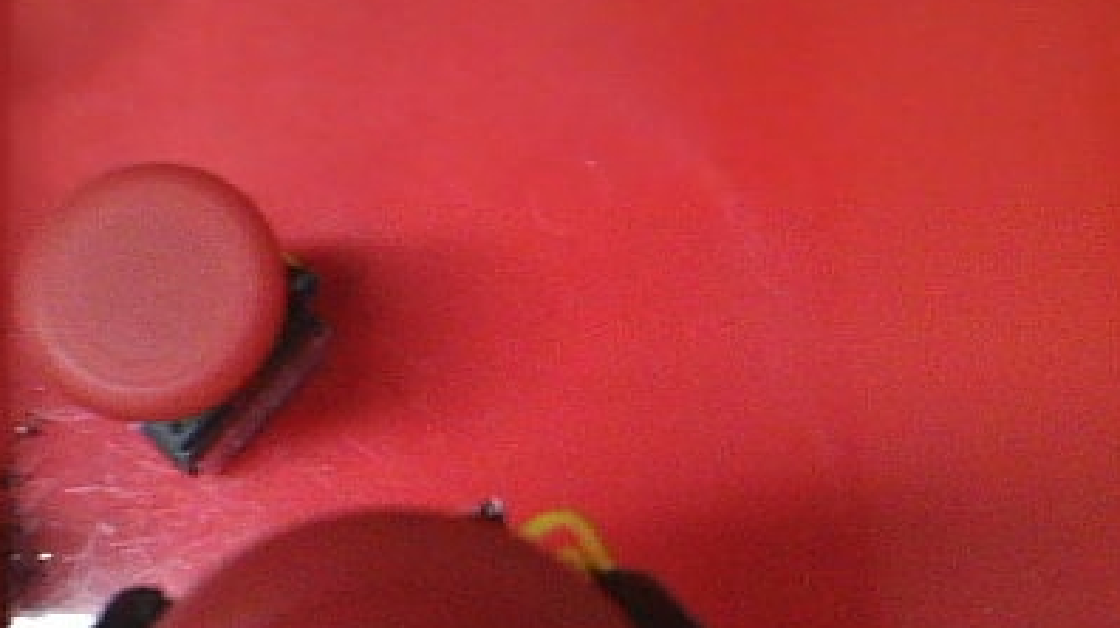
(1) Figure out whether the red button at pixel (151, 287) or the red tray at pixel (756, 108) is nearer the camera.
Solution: red button
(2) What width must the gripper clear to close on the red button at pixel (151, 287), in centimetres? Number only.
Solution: 3.7
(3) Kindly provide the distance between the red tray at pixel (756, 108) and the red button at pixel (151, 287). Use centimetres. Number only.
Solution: 14.2
